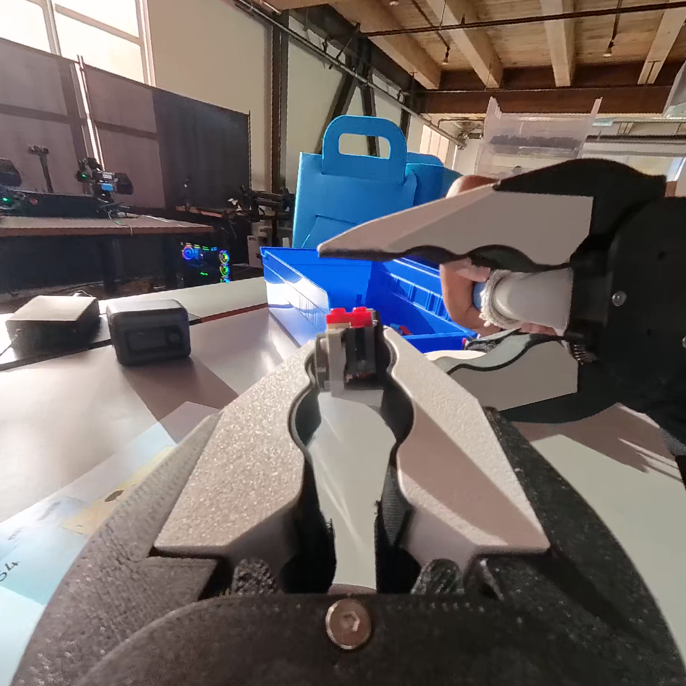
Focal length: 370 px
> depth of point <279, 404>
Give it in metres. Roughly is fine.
Estimated at 0.10 meters.
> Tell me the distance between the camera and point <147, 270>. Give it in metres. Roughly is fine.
3.39 meters, roughly.
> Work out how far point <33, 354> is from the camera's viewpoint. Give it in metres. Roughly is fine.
Roughly 0.41 meters from the viewpoint.
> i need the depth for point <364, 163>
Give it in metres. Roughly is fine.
About 0.75 meters from the camera.
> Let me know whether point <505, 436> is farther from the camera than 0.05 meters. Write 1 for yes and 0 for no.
1
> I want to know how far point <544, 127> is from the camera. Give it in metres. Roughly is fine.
The depth is 1.62 meters.
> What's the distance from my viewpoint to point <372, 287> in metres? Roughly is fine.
Around 0.69 meters.
